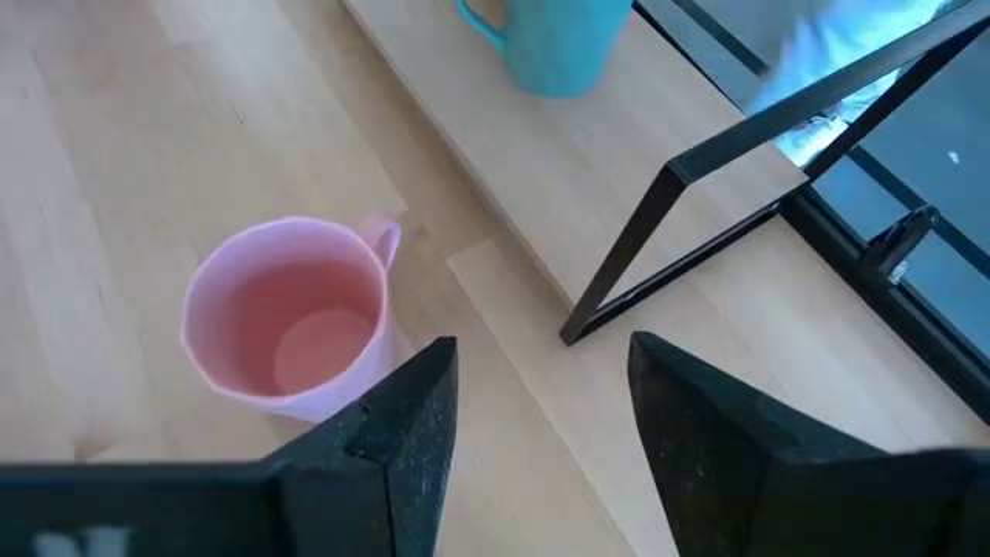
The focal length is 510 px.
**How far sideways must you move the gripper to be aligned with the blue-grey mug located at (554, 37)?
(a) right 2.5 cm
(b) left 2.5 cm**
(a) right 2.5 cm

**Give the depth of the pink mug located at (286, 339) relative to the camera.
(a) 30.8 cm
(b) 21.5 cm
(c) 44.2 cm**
(a) 30.8 cm

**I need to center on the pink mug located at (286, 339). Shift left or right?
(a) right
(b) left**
(b) left

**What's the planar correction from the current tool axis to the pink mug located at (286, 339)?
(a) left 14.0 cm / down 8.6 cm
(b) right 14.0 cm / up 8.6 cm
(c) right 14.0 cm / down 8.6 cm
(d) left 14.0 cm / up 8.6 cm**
(a) left 14.0 cm / down 8.6 cm

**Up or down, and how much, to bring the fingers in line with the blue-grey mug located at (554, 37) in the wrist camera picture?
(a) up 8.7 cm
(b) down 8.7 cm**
(a) up 8.7 cm

